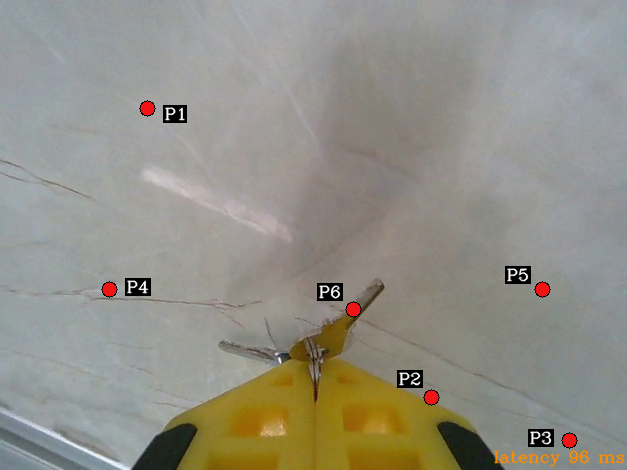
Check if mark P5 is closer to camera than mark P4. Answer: yes
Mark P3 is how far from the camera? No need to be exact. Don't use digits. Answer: ten centimetres
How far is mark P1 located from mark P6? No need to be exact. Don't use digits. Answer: seven centimetres
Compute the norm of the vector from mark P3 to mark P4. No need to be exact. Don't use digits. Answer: thirteen centimetres
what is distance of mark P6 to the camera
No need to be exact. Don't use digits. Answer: ten centimetres
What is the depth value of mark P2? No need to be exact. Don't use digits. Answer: ten centimetres
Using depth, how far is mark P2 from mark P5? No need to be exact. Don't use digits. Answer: four centimetres
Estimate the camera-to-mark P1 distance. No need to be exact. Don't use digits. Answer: nine centimetres
